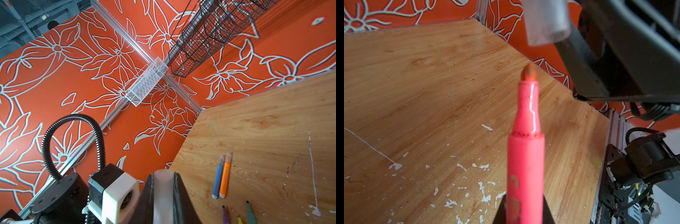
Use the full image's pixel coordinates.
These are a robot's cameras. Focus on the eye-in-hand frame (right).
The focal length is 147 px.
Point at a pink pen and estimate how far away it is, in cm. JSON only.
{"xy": [526, 173], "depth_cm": 5.4}
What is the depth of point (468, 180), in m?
0.269
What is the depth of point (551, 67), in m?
0.673
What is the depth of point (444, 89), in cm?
37.4
